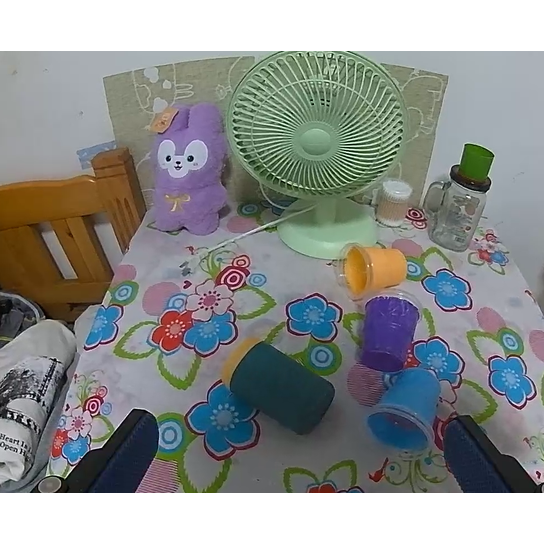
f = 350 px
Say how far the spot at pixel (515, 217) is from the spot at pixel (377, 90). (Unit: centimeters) 56.4 cm
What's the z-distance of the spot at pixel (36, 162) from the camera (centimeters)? 60.4 cm
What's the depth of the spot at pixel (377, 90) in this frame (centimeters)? 33.1 cm
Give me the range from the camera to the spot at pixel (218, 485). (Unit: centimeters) 30.1 cm
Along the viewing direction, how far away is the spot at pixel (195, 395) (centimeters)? 38.0 cm
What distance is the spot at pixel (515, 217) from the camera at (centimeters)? 65.9 cm
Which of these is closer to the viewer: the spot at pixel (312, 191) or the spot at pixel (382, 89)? The spot at pixel (382, 89)
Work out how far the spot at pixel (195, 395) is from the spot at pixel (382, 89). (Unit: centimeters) 41.1 cm
